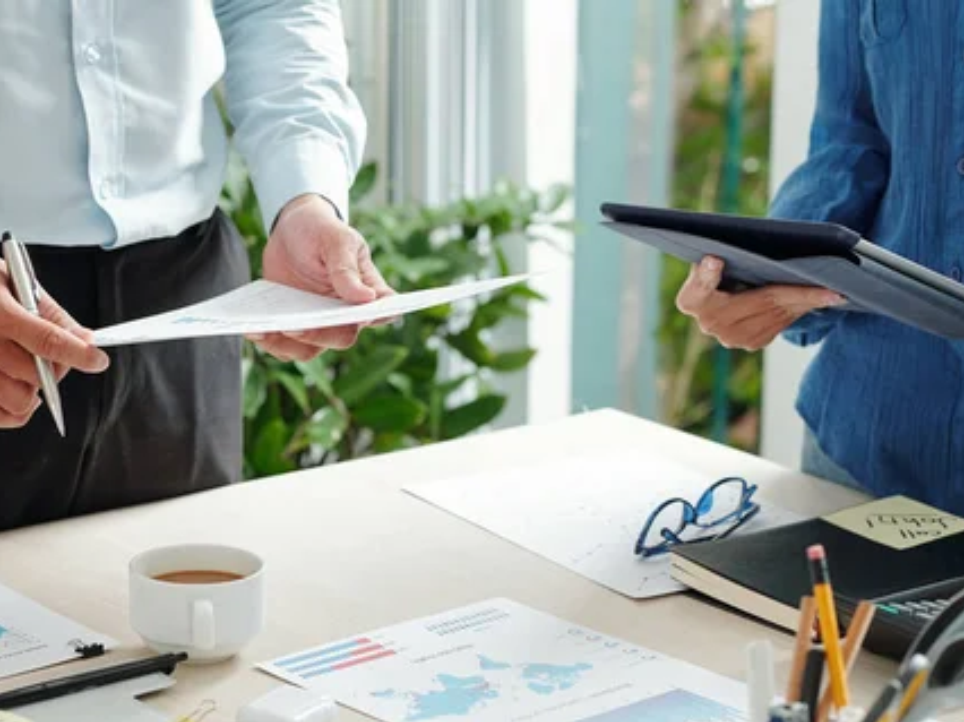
> Camera-to-black pen on table at pixel 80,682 range? A rough figure will do.
5 ft
